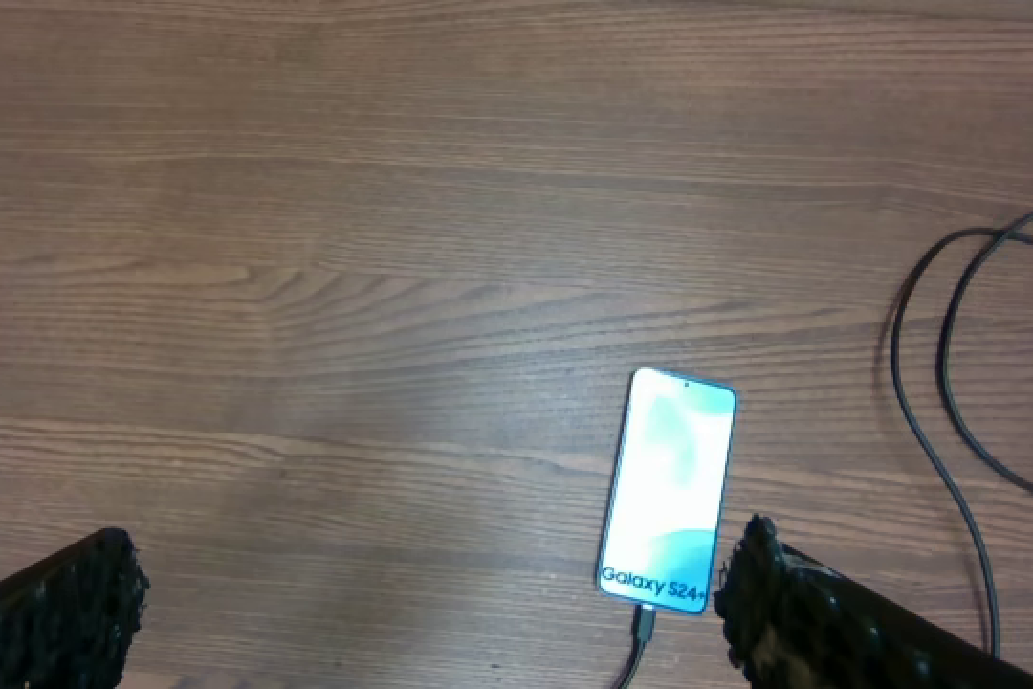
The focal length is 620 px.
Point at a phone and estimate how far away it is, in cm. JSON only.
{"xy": [664, 506], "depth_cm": 42.9}
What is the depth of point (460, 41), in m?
0.50
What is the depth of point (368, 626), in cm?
41.9
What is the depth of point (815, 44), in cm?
50.5
